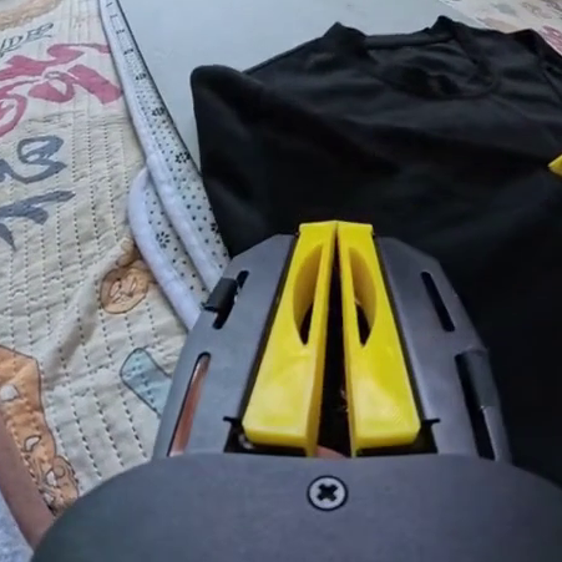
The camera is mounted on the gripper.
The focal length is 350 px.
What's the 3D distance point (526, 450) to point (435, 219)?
14.0 centimetres.
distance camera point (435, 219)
19.5 centimetres.
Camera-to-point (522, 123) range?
23.9 centimetres.
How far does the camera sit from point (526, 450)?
13.5 centimetres.
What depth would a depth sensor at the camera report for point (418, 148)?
22.1 centimetres.
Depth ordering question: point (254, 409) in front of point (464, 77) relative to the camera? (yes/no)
Yes.
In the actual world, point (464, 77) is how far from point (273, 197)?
24.7 centimetres.
